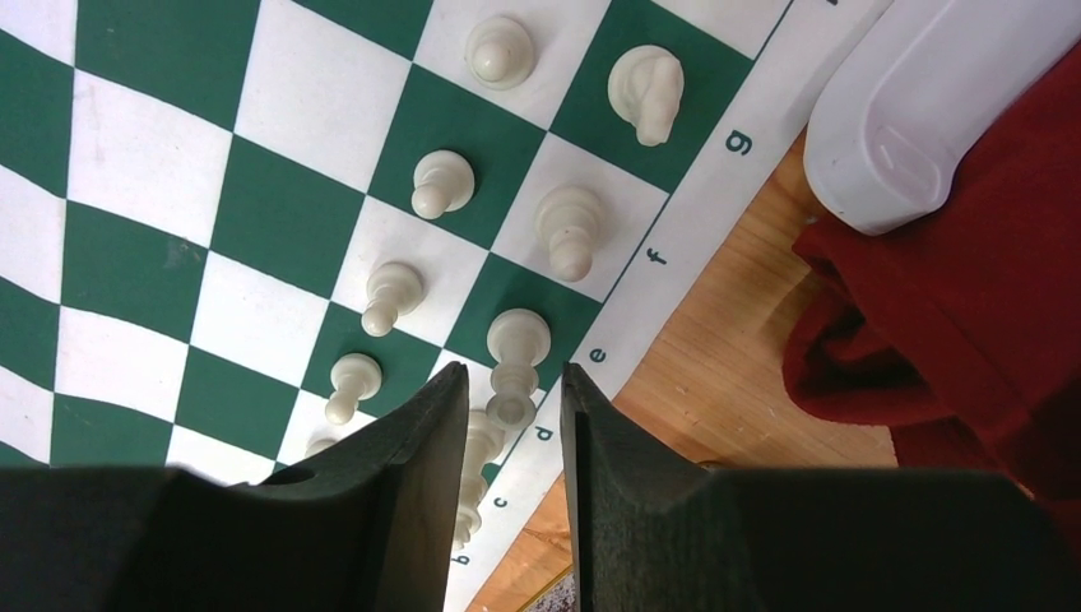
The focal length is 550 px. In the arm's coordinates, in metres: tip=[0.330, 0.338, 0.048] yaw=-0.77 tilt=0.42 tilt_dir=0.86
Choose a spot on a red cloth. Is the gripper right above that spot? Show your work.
Red cloth: pixel (970, 293)
Spot straight below the gripper: (515, 353)
Gap right in the picture ≈ 0.093 m
Gap up in the picture ≈ 0.037 m
Picture right, in the arm's axes = (cos(yaw), sin(yaw)) = (cos(-0.77), sin(-0.77)) = (0.718, -0.696)
Picture up, in the arm's axes = (-sin(yaw), cos(yaw)) = (0.696, 0.718)
Move = gap right * picture right + gap up * picture up = 0.093 * (0.718, -0.696) + 0.037 * (0.696, 0.718) = (0.093, -0.038) m
New position = tip + move = (0.330, 0.338) + (0.093, -0.038) = (0.423, 0.300) m
Distance to move = sqrt(0.093^2 + (-0.038)^2) = 0.100 m
Lined up (within 0.02 m)? 0.100 >= 0.02, so no
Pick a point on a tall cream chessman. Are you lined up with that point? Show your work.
Tall cream chessman: pixel (516, 342)
Spot straight below the gripper: (515, 353)
Gap right in the picture ≈ -0.001 m
Gap up in the picture ≈ 0.002 m
Picture right, in the arm's axes = (cos(yaw), sin(yaw)) = (cos(-0.77), sin(-0.77)) = (0.718, -0.696)
Picture up, in the arm's axes = (-sin(yaw), cos(yaw)) = (0.696, 0.718)
Move = gap right * picture right + gap up * picture up = -0.001 * (0.718, -0.696) + 0.002 * (0.696, 0.718) = (0.001, 0.002) m
New position = tip + move = (0.330, 0.338) + (0.001, 0.002) = (0.331, 0.340) m
Distance to move = sqrt(0.001^2 + 0.002^2) = 0.002 m
Lined up (within 0.02 m)? 0.002 < 0.02, so yes
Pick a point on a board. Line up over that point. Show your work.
Board: pixel (287, 211)
Spot straight below the gripper: (515, 353)
Gap right in the picture ≈ -0.064 m
Gap up in the picture ≈ 0.039 m
Picture right, in the arm's axes = (cos(yaw), sin(yaw)) = (cos(-0.77), sin(-0.77)) = (0.718, -0.696)
Picture up, in the arm's axes = (-sin(yaw), cos(yaw)) = (0.696, 0.718)
Move = gap right * picture right + gap up * picture up = -0.064 * (0.718, -0.696) + 0.039 * (0.696, 0.718) = (-0.019, 0.073) m
New position = tip + move = (0.330, 0.338) + (-0.019, 0.073) = (0.311, 0.411) m
Distance to move = sqrt((-0.019)^2 + 0.073^2) = 0.075 m
Lined up already (within 0.02 m)? 0.075 >= 0.02, so no
